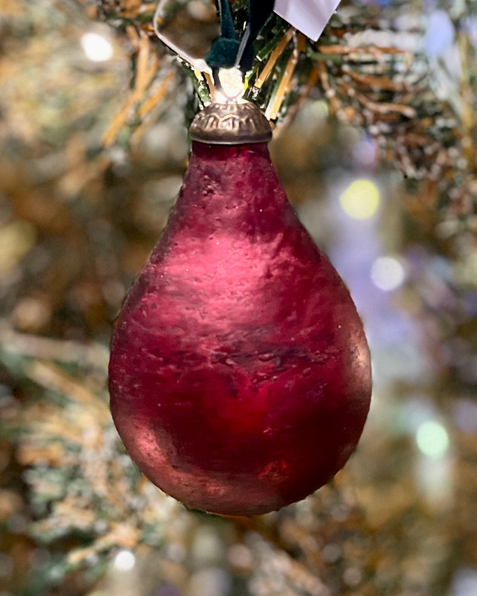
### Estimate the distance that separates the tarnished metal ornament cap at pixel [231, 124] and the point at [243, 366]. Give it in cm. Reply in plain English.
Measured point to point, the tarnished metal ornament cap at pixel [231, 124] and the point at [243, 366] are 6.1 cm apart.

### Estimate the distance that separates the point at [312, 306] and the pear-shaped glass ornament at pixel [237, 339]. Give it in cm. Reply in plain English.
Measured point to point, the point at [312, 306] and the pear-shaped glass ornament at pixel [237, 339] are 2.2 cm apart.

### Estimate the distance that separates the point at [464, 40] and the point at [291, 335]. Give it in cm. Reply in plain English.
Measured point to point, the point at [464, 40] and the point at [291, 335] are 13.1 cm apart.

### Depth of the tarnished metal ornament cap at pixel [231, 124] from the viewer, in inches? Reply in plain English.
The tarnished metal ornament cap at pixel [231, 124] is at a depth of 9.1 in.

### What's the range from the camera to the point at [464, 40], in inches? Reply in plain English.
In this image, the depth of the point at [464, 40] is roughly 11.8 in.

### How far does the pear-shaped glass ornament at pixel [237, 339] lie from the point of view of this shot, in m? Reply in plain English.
The pear-shaped glass ornament at pixel [237, 339] appears at a camera distance of 0.229 m.

